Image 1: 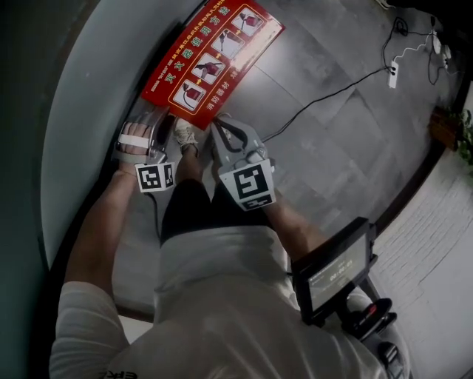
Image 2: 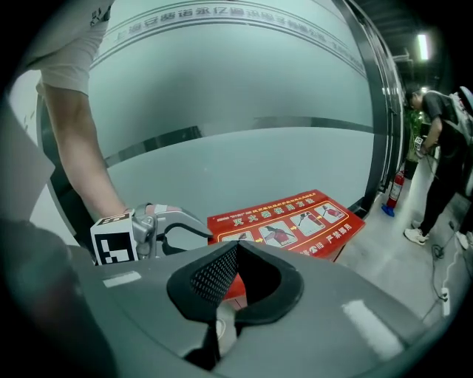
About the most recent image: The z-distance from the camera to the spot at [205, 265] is 6.3 centimetres.
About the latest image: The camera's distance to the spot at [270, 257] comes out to 7.2 centimetres.
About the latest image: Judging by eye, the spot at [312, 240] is 16.8 centimetres from the camera.
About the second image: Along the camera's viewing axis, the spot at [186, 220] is 18.0 centimetres out.
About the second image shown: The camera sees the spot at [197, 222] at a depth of 19.1 centimetres.
